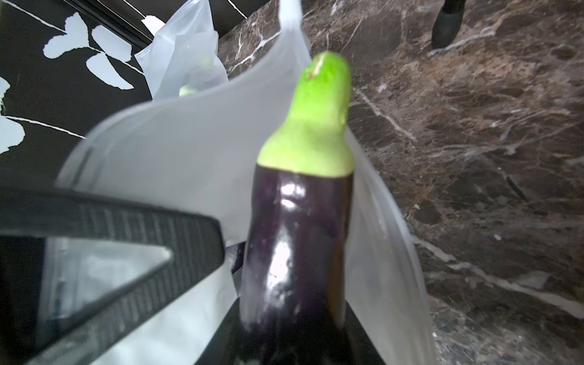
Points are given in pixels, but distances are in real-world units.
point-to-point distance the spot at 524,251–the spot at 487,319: 43mm
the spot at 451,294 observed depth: 134mm
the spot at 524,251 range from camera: 119mm
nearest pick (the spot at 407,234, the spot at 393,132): the spot at 407,234
